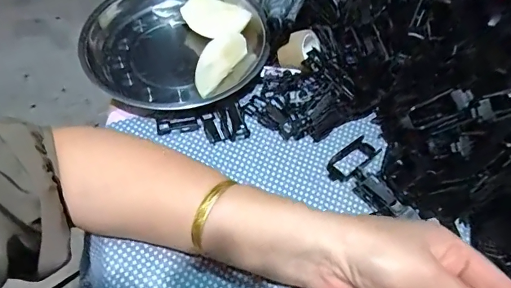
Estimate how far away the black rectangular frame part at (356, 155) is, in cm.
33.7
